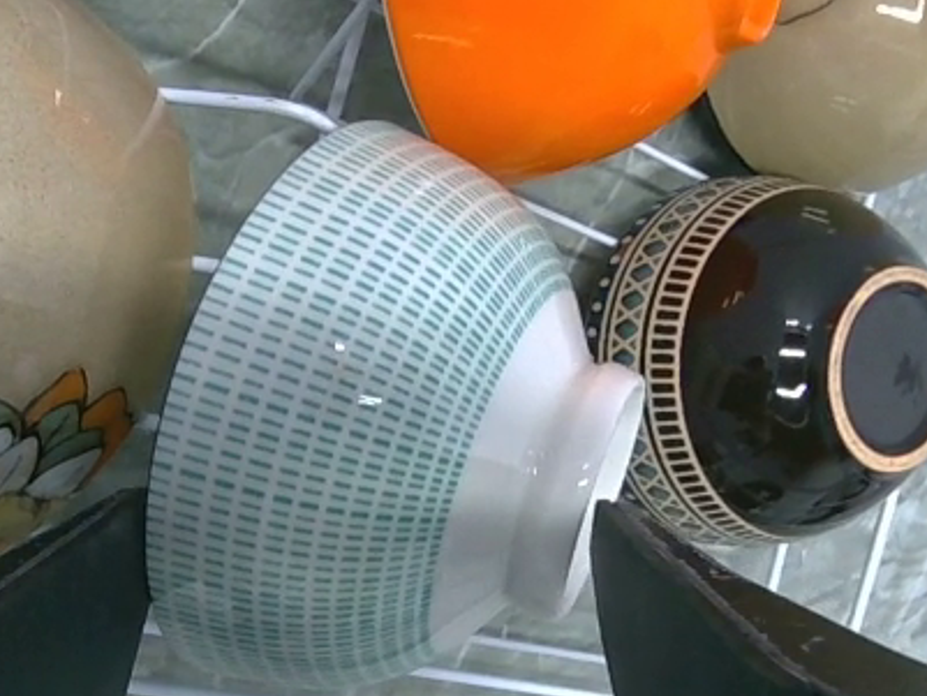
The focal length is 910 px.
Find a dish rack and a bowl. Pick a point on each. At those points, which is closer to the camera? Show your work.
Dish rack: pixel (521, 662), depth ≈ 29.3 cm
Bowl: pixel (789, 331), depth ≈ 22.3 cm
Depths: 22.3 < 29.3
Closer to the camera: bowl
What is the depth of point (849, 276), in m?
0.22
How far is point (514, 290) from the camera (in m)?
0.15
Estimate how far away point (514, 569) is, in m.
0.15
